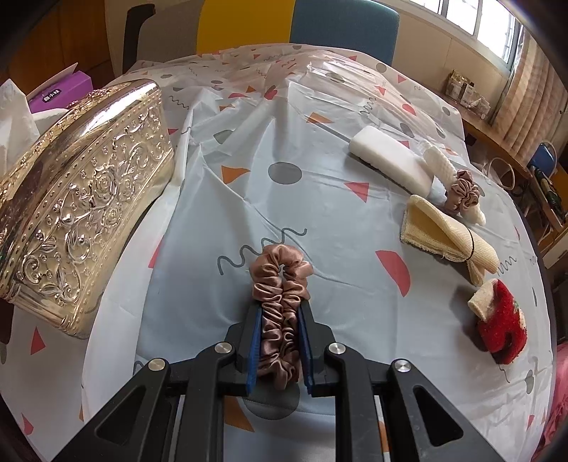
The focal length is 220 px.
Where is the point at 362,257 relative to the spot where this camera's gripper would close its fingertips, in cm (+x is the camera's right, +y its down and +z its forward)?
(5.9, -3.0, 1.9)

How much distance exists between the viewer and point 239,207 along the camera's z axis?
166mm

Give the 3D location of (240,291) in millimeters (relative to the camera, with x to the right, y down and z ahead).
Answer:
(-24, 27, 130)

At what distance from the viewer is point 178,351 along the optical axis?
10.6 cm

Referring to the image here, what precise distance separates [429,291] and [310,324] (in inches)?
4.25

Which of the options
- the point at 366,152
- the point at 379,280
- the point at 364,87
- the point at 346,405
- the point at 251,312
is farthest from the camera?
the point at 364,87

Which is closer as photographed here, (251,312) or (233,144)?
(251,312)

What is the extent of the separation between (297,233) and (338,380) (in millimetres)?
108

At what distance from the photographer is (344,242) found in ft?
0.508

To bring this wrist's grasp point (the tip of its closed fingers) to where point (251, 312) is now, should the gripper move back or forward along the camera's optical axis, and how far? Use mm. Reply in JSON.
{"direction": "back", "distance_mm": 24}

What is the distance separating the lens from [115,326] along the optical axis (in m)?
0.091

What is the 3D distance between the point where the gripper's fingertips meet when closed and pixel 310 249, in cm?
4.6

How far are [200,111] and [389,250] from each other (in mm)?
264

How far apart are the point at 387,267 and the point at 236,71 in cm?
62.5

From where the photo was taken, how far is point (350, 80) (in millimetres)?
260

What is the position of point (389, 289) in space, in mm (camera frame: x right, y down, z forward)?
(77, 28, 136)

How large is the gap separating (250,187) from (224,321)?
11.1cm

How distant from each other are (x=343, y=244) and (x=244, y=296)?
7.9 cm

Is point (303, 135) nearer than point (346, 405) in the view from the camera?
No

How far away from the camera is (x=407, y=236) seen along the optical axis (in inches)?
6.19

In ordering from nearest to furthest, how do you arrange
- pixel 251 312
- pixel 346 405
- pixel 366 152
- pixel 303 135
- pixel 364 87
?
pixel 346 405 → pixel 251 312 → pixel 366 152 → pixel 303 135 → pixel 364 87

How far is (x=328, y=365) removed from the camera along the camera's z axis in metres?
0.074

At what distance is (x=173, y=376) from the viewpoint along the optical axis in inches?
2.53

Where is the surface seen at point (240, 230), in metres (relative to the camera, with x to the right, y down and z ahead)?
(-0.028, -0.012, 0.154)

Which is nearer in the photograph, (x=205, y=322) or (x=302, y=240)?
(x=205, y=322)

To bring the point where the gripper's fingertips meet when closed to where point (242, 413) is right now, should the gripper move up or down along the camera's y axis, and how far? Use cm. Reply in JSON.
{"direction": "down", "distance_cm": 5.0}

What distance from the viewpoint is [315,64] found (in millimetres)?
265
